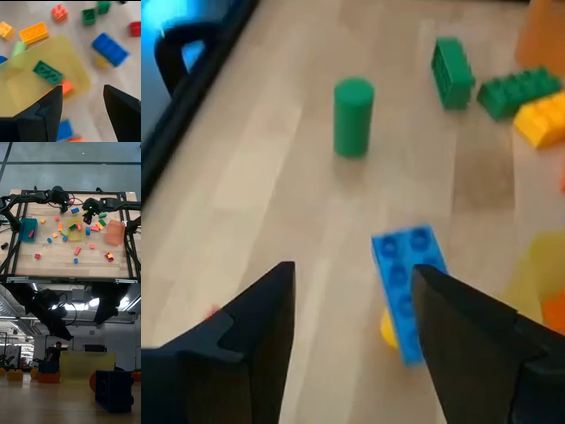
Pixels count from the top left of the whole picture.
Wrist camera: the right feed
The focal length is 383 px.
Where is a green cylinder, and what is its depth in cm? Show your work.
Location: (354, 116)
Endpoints: (352, 158), (354, 77)
Apparent size = √((354 - 352)² + (158 - 77)²) = 81 px
True size ≈ 6.7 cm
Depth = focal length · true size / apparent size = 383 · 6.7 / 81 = 31.7 cm
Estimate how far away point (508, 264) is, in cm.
27.2
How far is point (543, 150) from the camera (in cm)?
32.4
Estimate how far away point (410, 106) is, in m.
0.360
